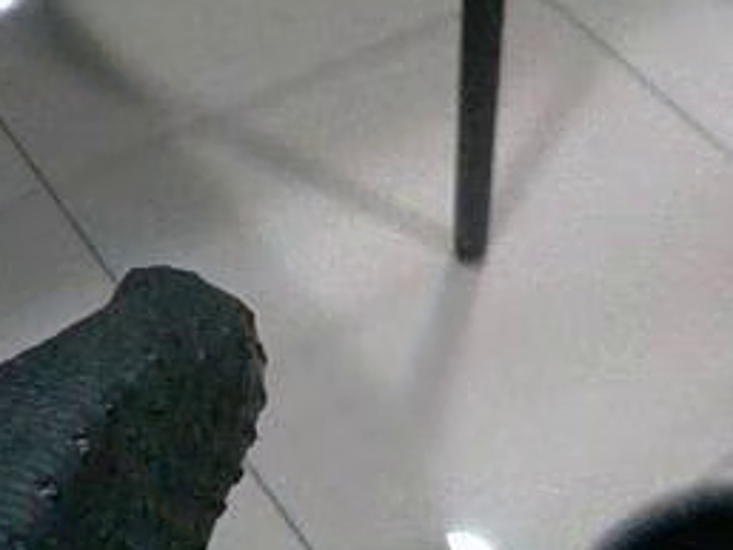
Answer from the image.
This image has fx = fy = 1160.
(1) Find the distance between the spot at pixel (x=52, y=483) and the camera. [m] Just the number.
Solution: 0.071
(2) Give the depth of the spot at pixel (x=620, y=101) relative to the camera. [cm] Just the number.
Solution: 110.2
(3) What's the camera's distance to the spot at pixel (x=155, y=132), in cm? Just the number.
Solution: 109.2
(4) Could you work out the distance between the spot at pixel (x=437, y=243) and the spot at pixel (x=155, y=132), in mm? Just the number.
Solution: 285
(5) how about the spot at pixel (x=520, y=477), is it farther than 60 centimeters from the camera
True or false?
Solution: True
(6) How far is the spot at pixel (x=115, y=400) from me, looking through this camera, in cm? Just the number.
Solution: 7.8
